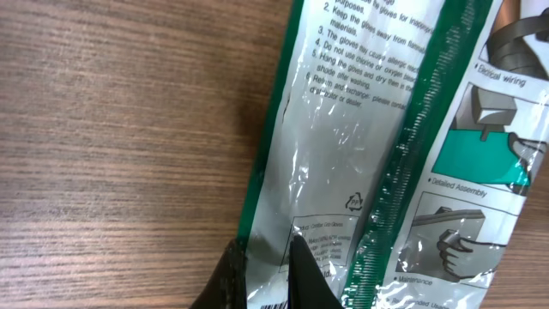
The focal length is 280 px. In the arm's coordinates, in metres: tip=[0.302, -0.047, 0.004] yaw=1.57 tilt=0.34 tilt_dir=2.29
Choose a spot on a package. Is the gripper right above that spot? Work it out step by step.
Package: pixel (464, 161)
Spot straight below the gripper: (260, 227)
Gap right in the picture ≈ 0.083 m
Gap up in the picture ≈ 0.027 m
Picture right, in the arm's axes = (cos(yaw), sin(yaw)) = (cos(1.57), sin(1.57)) = (0.001, 1.000)
Picture up, in the arm's axes = (-sin(yaw), cos(yaw)) = (-1.000, 0.001)
Move = gap right × picture right + gap up × picture up = 0.083 × (0.001, 1.000) + 0.027 × (-1.000, 0.001) = (-0.027, 0.083) m
Target = tip + move = (0.302, -0.047) + (-0.027, 0.083) = (0.275, 0.036) m
Length of the move = √((-0.027)² + 0.083²) = 0.087 m
Lined up (within 0.02 m)? 0.087 ≥ 0.02, so no
